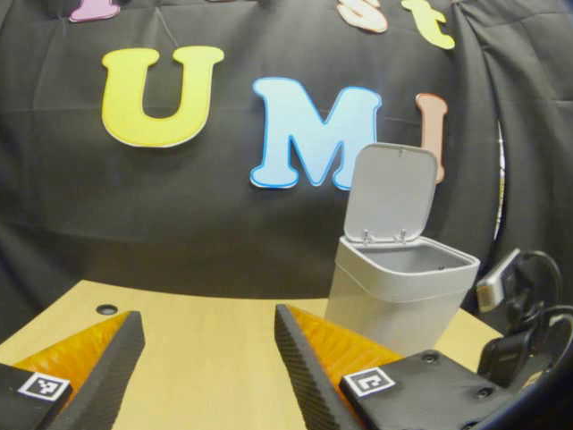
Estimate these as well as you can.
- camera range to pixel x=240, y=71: 70 cm
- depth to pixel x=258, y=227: 78 cm
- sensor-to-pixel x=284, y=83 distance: 72 cm
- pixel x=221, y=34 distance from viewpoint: 67 cm
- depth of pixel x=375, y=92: 82 cm
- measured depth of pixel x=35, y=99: 55 cm
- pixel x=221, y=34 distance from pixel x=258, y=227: 66 cm
